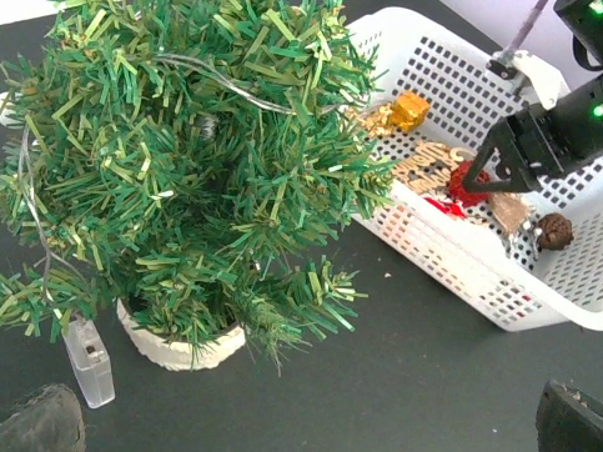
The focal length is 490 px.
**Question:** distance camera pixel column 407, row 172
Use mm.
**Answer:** Estimated at 541 mm.

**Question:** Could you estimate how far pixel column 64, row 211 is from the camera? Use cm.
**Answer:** Close to 18.5 cm.

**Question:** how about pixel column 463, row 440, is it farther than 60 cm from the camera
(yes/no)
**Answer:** No

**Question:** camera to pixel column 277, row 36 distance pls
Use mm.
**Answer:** Roughly 179 mm from the viewpoint.

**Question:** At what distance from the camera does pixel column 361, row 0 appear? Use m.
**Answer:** Approximately 0.771 m.

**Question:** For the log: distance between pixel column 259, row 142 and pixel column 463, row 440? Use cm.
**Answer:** About 31.7 cm apart.

